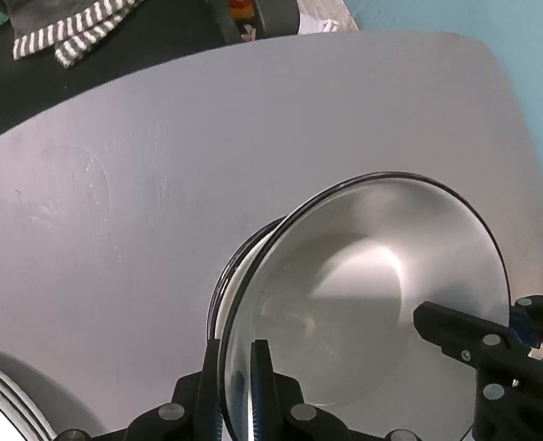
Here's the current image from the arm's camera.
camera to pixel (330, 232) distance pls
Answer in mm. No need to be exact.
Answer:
131 millimeters
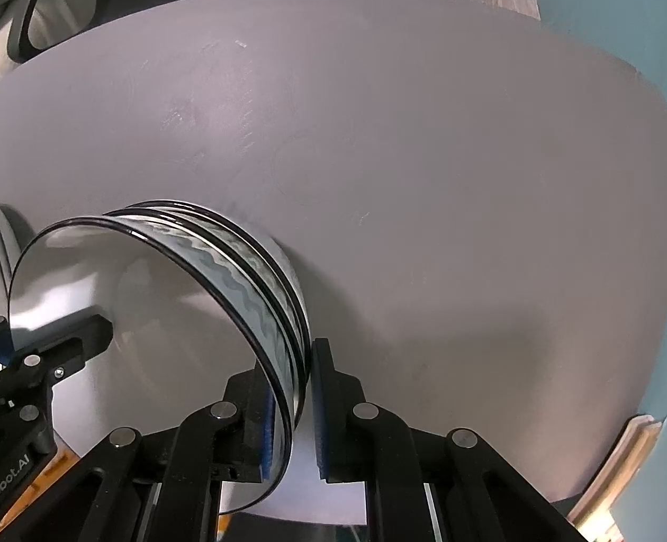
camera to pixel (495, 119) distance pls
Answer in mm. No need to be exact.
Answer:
146 millimeters
